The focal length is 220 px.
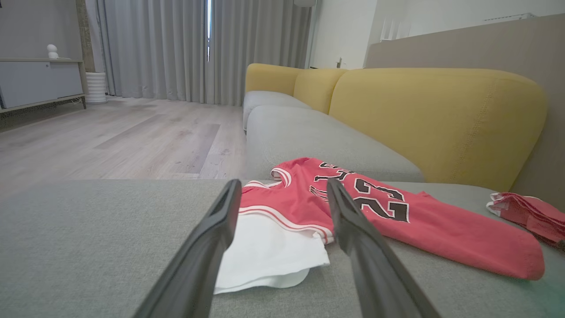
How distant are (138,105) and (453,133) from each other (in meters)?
3.185

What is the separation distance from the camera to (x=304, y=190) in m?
0.337

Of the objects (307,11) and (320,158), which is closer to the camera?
(320,158)

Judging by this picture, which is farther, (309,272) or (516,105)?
(516,105)

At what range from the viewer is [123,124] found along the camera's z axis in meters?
1.890

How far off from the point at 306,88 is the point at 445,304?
7.210 feet

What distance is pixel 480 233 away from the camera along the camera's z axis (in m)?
0.278

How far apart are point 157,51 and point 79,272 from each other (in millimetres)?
3703

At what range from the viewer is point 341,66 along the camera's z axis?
2148 millimetres

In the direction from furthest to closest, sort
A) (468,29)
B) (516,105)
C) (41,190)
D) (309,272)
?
1. (468,29)
2. (516,105)
3. (41,190)
4. (309,272)

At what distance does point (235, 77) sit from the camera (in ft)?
10.947

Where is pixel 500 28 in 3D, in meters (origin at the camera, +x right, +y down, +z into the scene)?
(0.857, -0.555, 0.789)

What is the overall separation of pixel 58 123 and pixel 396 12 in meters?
2.874

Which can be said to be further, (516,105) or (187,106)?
(187,106)

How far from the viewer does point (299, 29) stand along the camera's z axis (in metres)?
3.224

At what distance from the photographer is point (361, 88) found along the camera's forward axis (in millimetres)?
1240

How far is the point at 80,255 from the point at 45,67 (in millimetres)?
2483

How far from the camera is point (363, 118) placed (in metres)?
1.186

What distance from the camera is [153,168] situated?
47.29 inches

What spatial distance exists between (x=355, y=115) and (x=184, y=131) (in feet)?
4.696

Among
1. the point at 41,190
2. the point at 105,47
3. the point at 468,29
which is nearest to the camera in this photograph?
the point at 41,190

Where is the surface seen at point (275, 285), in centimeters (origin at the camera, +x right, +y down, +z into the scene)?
(-0.7, 10.9, 20.3)

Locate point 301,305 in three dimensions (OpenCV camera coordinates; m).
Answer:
(0.017, 0.121, 0.191)
